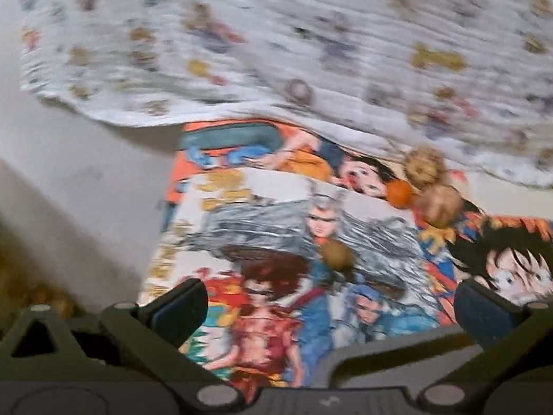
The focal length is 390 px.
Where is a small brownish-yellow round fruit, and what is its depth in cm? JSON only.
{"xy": [337, 256], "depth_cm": 34.6}
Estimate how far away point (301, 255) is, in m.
0.352
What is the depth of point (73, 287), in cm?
77.4
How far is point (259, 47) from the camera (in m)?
0.431
